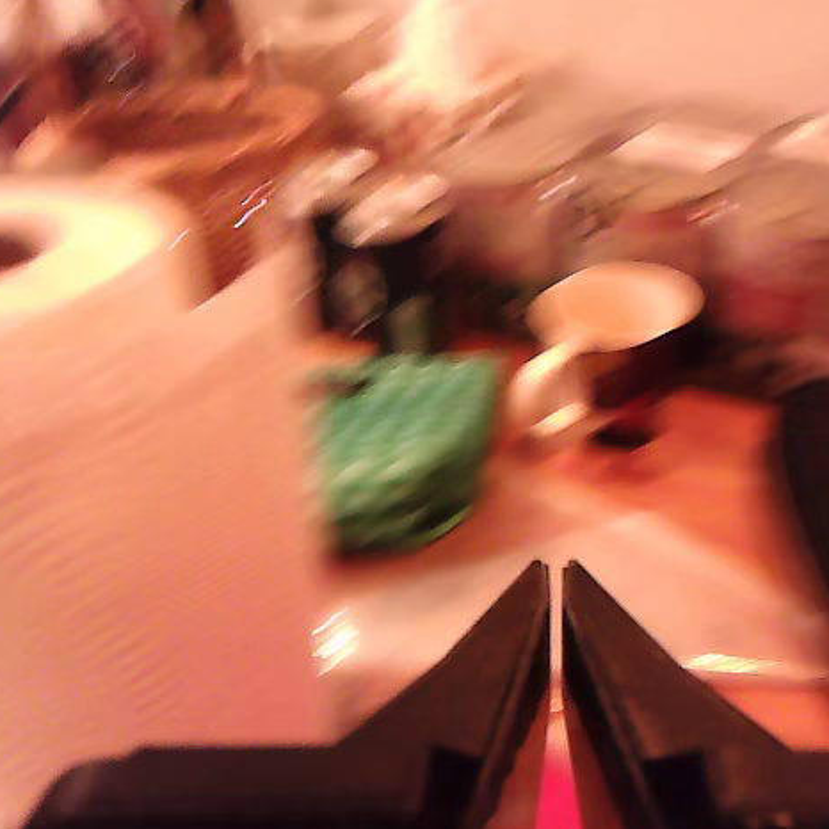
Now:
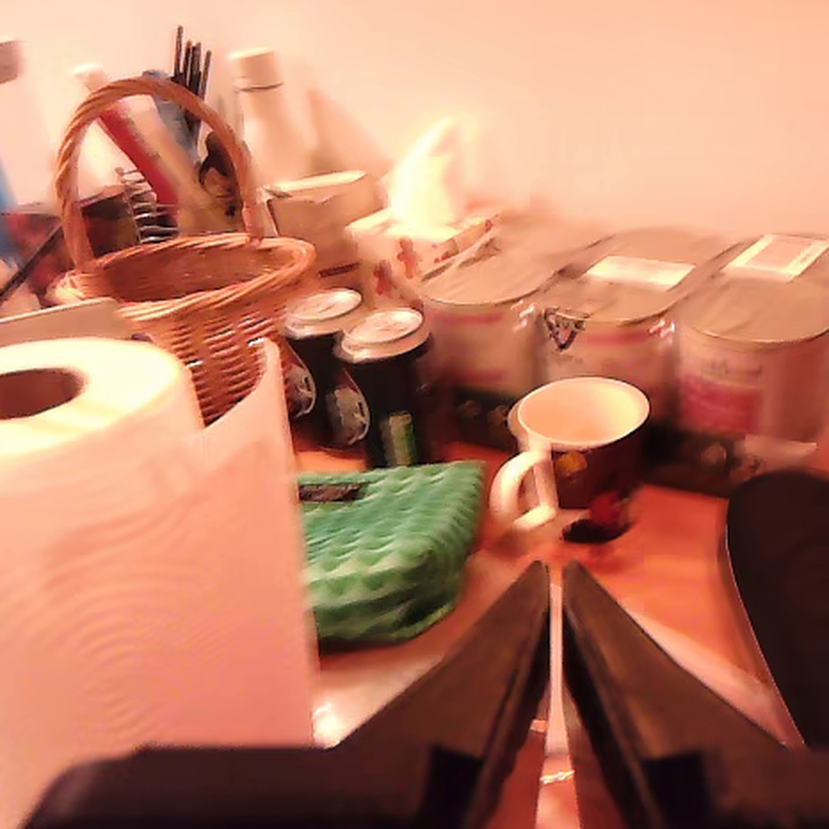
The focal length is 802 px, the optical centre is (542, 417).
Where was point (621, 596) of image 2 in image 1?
[650, 507]
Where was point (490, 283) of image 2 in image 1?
[511, 156]
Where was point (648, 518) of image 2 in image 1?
[683, 424]
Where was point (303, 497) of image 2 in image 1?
[305, 391]
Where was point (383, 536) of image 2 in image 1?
[393, 439]
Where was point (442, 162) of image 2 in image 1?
[460, 10]
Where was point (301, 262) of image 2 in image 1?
[307, 115]
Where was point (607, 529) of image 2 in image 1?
[638, 435]
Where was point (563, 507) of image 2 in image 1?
[592, 408]
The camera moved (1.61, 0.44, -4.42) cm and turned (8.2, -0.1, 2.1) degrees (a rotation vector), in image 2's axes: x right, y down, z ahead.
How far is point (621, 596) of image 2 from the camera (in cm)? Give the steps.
Same point in image 1: (650, 507)
Lens distortion: small
Corrected for the turn = (650, 507) rotated by (-8.2, 0.1, -2.1) degrees = (660, 622)
Shift in x = 660 - 621 = 39 px
Pixels from centre = 660 - 542 = 118 px
Depth = (focal length × move right - pixels from centre × move ahead) / shift = (802 × 1.61 - 118 × (-4.42)) / 39 = (1291.22 - (-521.56)) / 39 = 1812.78 / 39 = 46.5 cm
